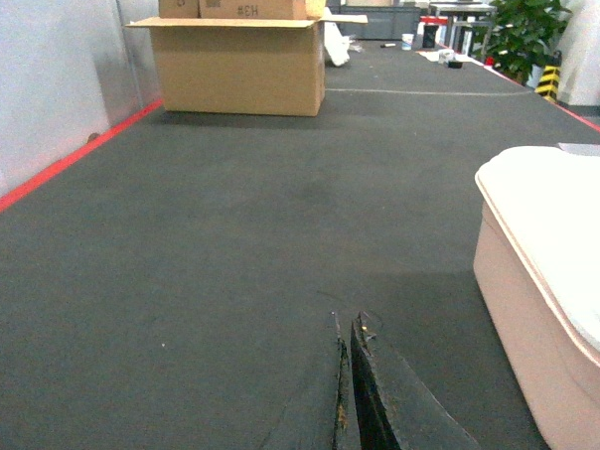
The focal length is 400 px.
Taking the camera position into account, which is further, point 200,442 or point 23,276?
point 23,276

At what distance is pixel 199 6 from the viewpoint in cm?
111.0

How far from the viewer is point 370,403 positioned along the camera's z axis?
73mm

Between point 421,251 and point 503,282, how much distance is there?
0.572ft

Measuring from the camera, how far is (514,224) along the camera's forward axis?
344mm

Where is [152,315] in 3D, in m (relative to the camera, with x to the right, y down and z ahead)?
(-0.171, 0.105, 0.467)

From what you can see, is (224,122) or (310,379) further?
(224,122)

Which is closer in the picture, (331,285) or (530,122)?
(331,285)

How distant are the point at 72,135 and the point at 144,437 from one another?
33.18 inches

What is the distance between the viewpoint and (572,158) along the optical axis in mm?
427

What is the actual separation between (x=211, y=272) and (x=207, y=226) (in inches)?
4.94

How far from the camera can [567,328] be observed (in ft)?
0.809

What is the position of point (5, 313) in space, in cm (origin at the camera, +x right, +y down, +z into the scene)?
(-34.5, 10.4, 47.7)

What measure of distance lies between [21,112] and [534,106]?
1.386 m

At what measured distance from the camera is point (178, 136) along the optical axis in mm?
1032

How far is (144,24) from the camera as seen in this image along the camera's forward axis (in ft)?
3.345

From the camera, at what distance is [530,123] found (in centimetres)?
111.5
